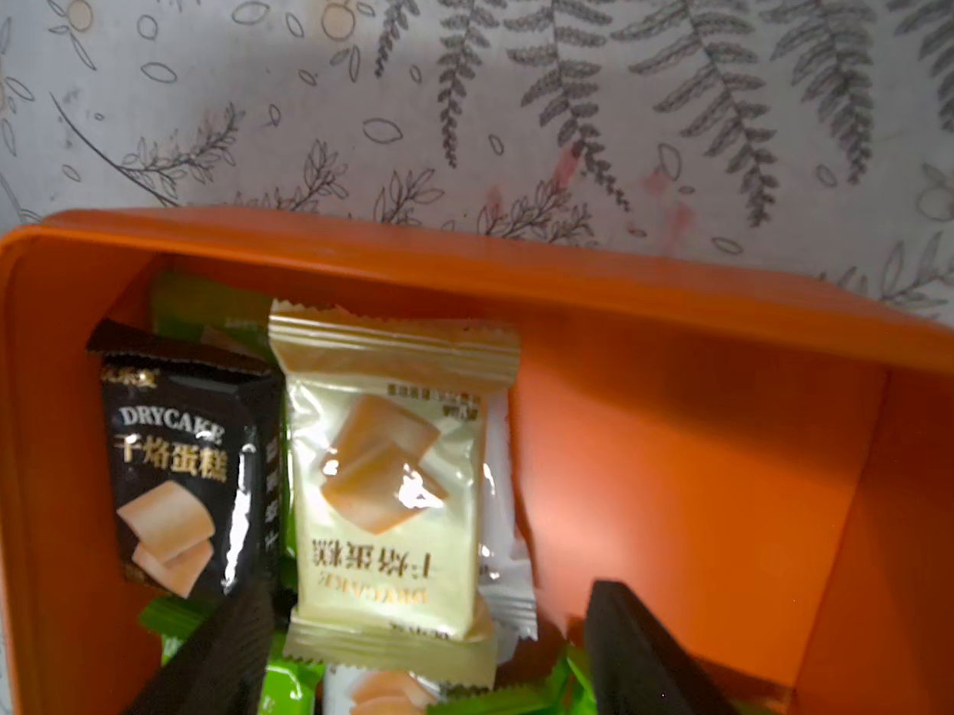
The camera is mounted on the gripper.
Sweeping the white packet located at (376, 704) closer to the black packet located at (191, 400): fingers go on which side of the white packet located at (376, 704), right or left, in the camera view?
Right.
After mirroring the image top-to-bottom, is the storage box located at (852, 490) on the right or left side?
Right.
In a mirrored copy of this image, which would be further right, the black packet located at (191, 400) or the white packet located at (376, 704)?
The black packet.
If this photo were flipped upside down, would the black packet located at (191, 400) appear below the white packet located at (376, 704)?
Yes.
